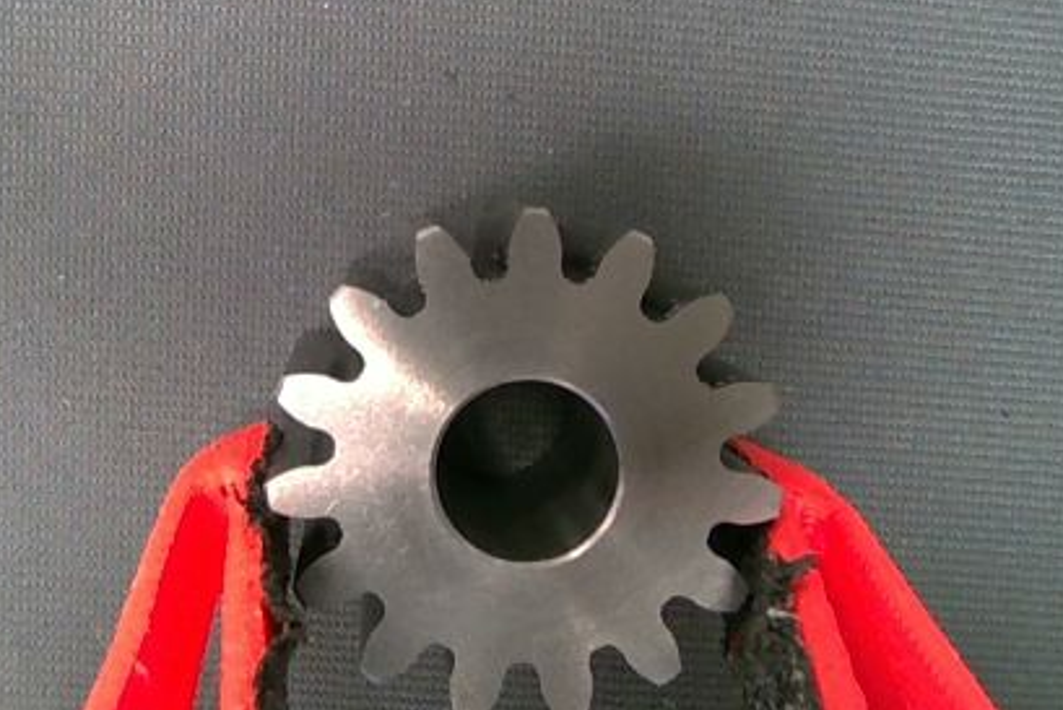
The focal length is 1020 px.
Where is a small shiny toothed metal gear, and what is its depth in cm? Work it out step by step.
Position in the image: (547, 565)
Edge pixels: (523, 214), (523, 661)
Size in the image = 661 - 214 = 447 px
Real size ≈ 3.6 cm
Depth = focal length * real size / size in the image = 1020 * 3.6 / 447 = 8.2 cm
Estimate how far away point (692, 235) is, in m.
0.101
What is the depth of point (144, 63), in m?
0.098
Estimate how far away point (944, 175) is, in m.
0.102
